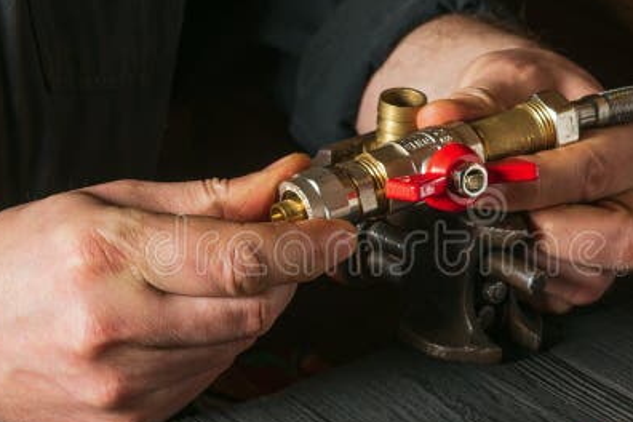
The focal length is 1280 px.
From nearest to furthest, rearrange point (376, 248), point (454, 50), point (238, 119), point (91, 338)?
point (91, 338) < point (376, 248) < point (454, 50) < point (238, 119)

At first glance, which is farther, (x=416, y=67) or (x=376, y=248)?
(x=416, y=67)

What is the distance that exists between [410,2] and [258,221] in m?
0.45

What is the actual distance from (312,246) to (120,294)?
0.11 meters

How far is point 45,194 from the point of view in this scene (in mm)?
1168

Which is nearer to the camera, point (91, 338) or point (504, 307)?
point (91, 338)

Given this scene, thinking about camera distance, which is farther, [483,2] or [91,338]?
[483,2]

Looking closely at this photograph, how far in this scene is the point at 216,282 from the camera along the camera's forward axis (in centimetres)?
67

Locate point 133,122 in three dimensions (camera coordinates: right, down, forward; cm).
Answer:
(-18, -9, 124)

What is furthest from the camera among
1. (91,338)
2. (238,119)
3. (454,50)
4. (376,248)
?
(238,119)

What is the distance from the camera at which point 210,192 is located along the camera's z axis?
2.36ft

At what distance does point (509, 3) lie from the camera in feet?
5.15

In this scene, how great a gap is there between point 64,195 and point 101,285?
69 mm

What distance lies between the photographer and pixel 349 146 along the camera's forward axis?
2.65 feet

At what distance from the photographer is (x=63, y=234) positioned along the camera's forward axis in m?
0.70

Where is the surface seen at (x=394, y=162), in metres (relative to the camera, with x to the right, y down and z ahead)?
(0.04, -0.03, 0.73)

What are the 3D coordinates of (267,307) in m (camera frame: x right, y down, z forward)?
(-0.03, 0.05, 0.71)

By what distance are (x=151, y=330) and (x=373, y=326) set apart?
3.15ft

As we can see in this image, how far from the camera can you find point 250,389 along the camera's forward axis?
4.85 feet

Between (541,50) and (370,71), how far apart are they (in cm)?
20

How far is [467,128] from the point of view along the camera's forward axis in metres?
0.77

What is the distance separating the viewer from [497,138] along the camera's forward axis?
79cm

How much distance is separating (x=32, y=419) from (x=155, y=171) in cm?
66
